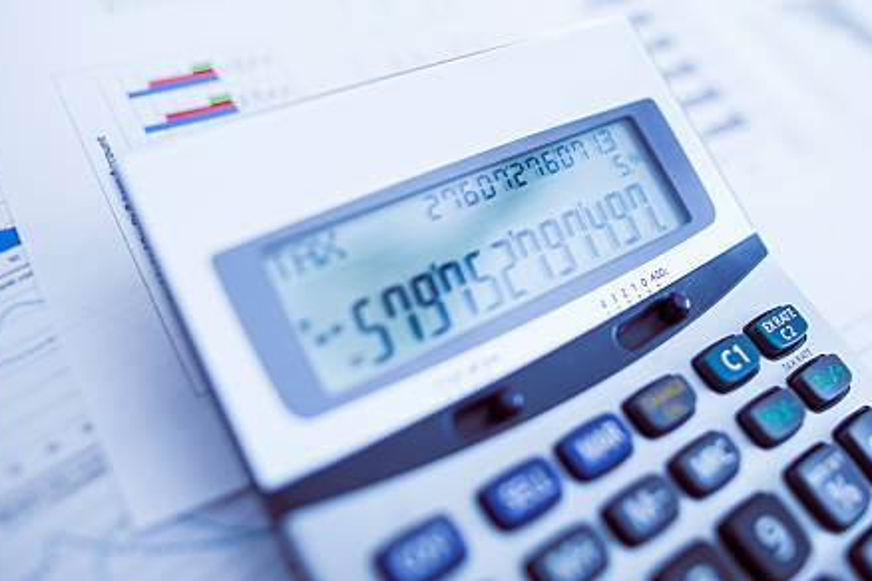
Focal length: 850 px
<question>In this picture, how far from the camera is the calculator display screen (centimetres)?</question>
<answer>Approx. 14.5 cm.</answer>
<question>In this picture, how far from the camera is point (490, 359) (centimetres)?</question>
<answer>Approx. 14.0 cm.</answer>
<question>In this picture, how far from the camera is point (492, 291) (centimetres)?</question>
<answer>Approx. 14.5 cm.</answer>
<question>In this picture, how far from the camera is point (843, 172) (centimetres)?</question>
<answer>Approx. 20.9 cm.</answer>
